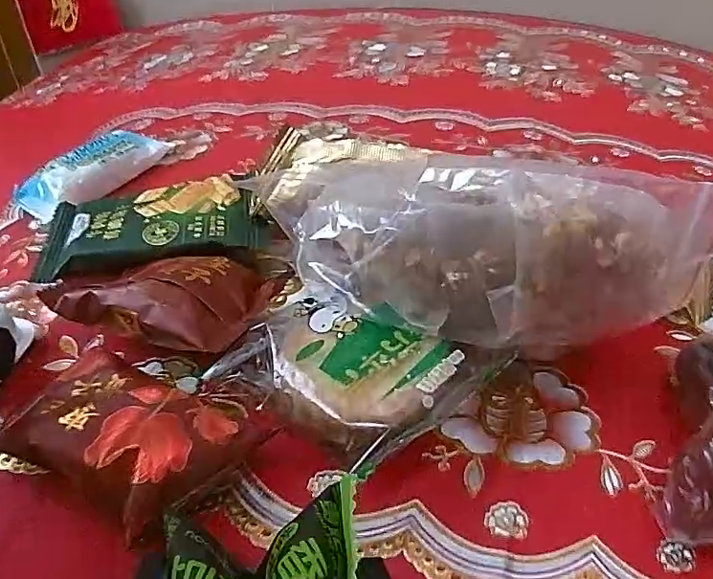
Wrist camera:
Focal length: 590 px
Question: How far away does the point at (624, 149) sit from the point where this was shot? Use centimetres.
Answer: 30.3 centimetres

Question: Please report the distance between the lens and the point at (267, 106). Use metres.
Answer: 0.362 metres

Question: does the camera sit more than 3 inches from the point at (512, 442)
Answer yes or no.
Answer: Yes

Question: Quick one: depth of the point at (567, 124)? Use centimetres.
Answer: 32.7 centimetres

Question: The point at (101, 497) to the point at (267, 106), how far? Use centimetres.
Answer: 28.6 centimetres

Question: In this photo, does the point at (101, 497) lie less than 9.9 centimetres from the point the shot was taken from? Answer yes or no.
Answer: No

